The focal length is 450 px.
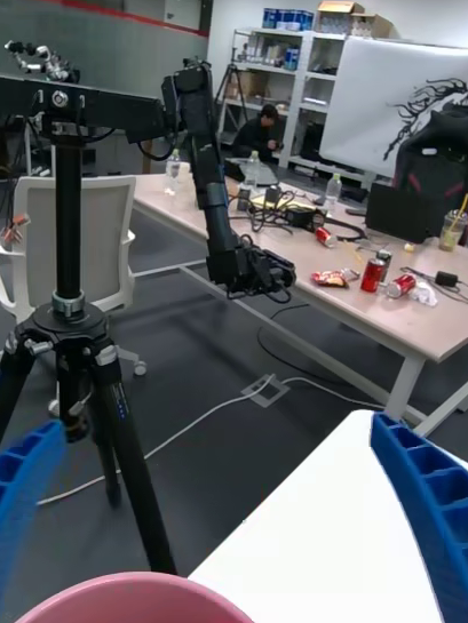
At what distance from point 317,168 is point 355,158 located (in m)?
1.109

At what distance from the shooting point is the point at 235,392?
2.081 meters

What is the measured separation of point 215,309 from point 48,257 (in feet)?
4.388

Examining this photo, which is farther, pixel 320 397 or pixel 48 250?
pixel 320 397

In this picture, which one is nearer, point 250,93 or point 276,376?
point 276,376

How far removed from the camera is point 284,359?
93.57 inches

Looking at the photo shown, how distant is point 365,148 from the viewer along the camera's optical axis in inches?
227.04

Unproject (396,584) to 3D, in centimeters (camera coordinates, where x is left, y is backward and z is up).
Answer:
(-17.9, -50.1, -30.1)

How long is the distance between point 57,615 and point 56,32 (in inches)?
296.78

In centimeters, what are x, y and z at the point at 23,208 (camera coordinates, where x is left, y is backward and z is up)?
(69.5, -145.1, 34.0)

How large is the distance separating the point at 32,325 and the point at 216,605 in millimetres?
482

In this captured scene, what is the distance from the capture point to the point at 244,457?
1732mm

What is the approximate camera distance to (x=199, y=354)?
7.590ft

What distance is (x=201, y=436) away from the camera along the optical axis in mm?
1807

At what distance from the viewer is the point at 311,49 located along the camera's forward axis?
653.0 cm

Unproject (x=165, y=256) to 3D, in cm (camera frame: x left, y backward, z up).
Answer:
(53.2, -345.5, 42.6)

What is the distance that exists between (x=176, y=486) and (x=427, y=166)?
2360 millimetres

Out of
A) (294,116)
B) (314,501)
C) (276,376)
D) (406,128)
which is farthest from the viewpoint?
(294,116)

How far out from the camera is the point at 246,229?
1.852m

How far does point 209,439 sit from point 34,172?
4.316 m

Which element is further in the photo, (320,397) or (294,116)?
(294,116)

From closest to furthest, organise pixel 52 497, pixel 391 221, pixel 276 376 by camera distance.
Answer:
pixel 52 497 → pixel 391 221 → pixel 276 376

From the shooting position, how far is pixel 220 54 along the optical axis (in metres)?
7.616
